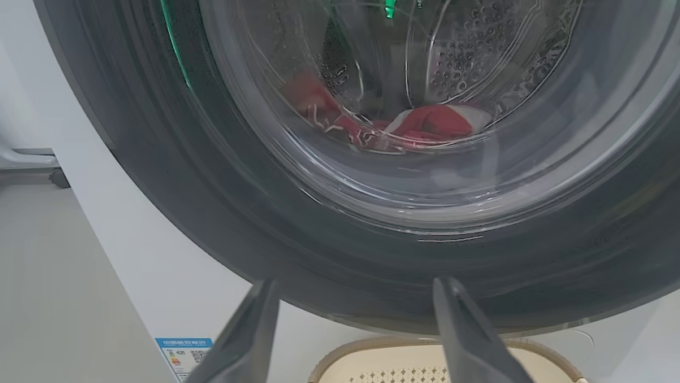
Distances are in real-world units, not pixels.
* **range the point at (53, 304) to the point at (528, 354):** 70.5 centimetres
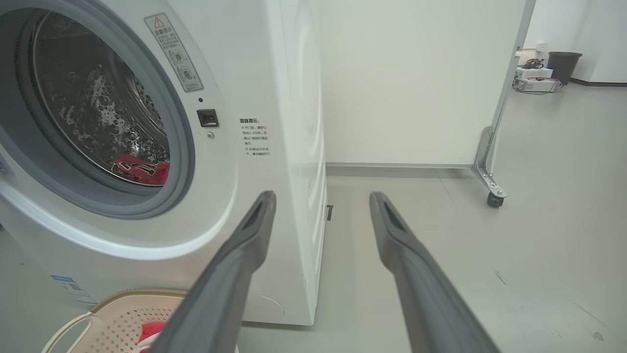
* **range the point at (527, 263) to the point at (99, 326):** 95.1 centimetres
